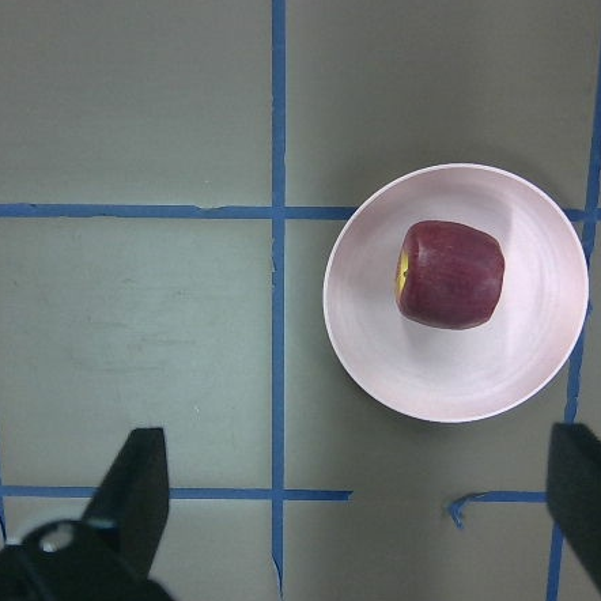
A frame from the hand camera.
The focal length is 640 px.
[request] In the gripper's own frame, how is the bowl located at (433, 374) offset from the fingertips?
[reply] right: 7.9 centimetres, down: 10.3 centimetres and forward: 33.9 centimetres
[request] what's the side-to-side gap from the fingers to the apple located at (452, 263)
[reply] right: 7.6 centimetres
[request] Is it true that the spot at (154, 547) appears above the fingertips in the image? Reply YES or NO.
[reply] NO
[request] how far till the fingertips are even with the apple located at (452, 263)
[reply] about 26.9 centimetres
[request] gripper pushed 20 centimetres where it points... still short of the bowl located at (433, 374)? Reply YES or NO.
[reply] YES
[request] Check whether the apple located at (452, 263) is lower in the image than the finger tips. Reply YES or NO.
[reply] NO
